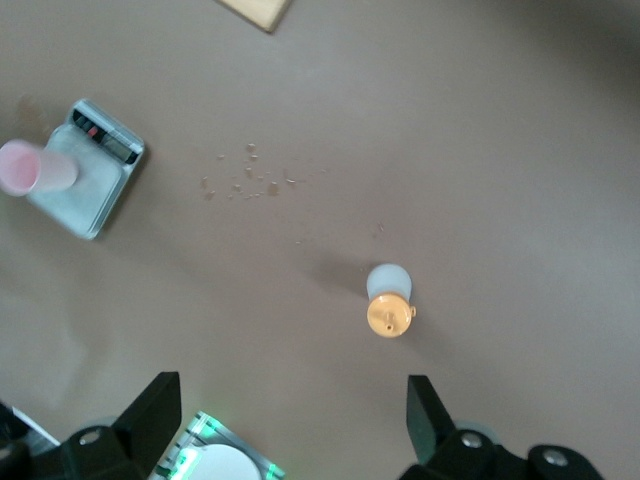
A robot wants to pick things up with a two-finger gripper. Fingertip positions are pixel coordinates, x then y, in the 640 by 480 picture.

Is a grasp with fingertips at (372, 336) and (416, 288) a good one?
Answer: Yes

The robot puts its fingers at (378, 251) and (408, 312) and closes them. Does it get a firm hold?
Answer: No

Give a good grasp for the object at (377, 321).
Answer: [[360, 308], [423, 309]]

